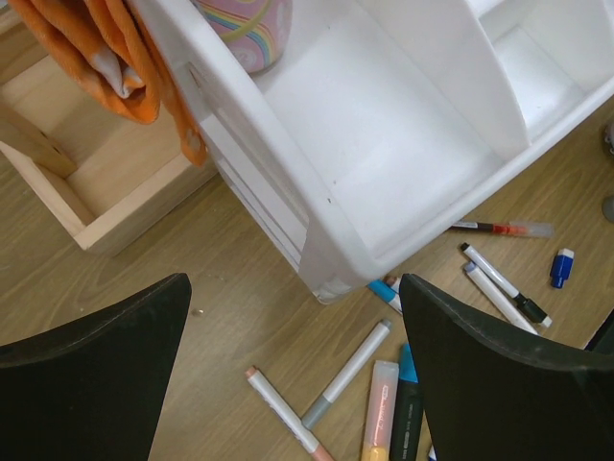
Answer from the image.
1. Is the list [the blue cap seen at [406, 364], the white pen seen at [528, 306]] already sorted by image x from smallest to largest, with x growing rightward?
yes
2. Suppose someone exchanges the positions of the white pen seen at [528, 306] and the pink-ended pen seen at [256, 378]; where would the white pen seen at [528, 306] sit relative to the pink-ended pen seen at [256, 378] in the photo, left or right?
left
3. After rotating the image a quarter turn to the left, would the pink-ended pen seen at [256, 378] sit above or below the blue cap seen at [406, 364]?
below
